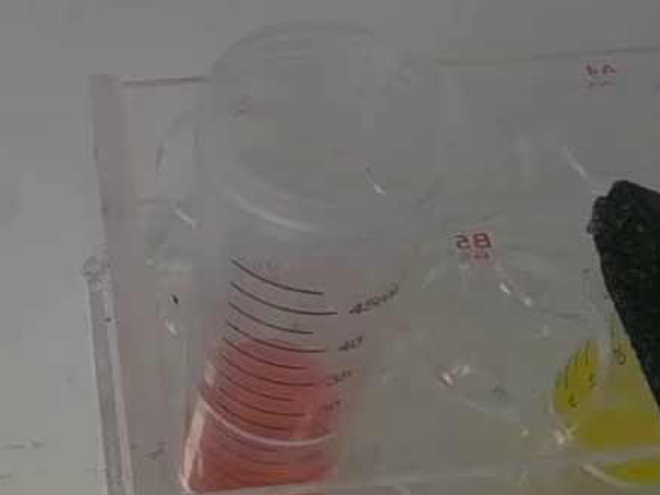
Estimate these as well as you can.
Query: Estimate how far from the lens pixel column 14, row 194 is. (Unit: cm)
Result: 25.0
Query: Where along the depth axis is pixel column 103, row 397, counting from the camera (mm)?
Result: 223
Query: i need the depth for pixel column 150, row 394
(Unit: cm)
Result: 22.4
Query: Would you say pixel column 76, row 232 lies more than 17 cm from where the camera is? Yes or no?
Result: yes
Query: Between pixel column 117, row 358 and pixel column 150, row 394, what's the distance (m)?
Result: 0.013
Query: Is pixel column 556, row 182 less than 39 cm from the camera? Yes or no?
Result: yes
